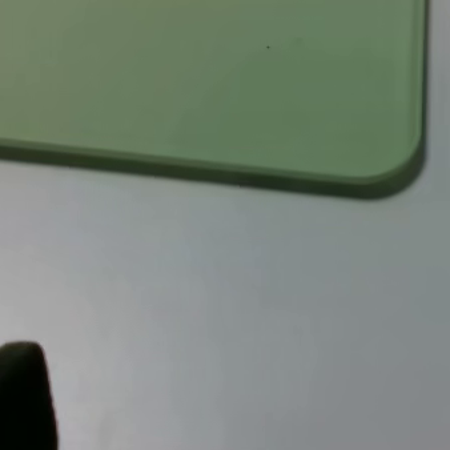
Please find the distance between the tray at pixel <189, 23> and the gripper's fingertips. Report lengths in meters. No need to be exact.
0.34

